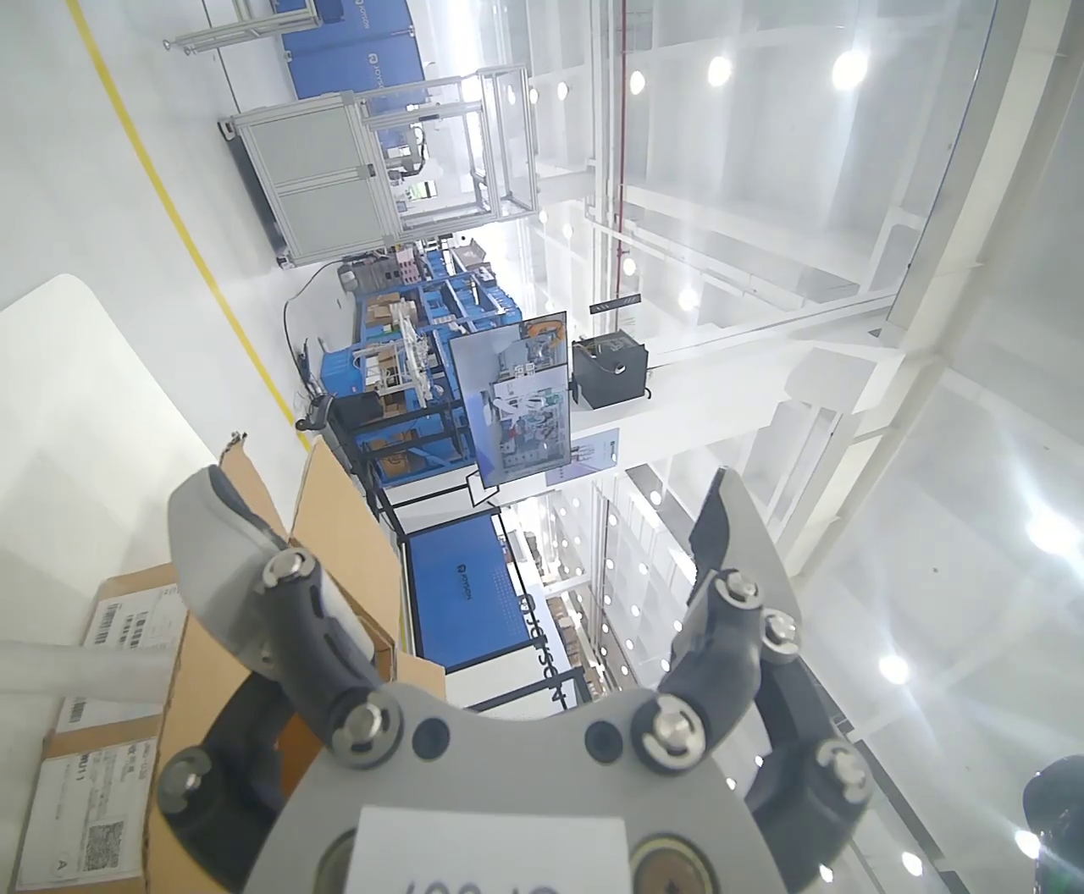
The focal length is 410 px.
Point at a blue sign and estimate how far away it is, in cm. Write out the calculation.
Pixel: (468, 604)
Opposite edges: (416, 604), (510, 577)
Size in pixels = sqrt((510 - 416)^2 + (604 - 577)^2) = 98 px
Actual size ≈ 76.5 cm
Distance from the camera = focal length * actual size / size in pixels = 410 * 76.5 / 98 = 320.1 cm
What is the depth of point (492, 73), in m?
2.325
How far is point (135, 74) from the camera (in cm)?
144.7
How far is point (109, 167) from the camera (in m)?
1.240
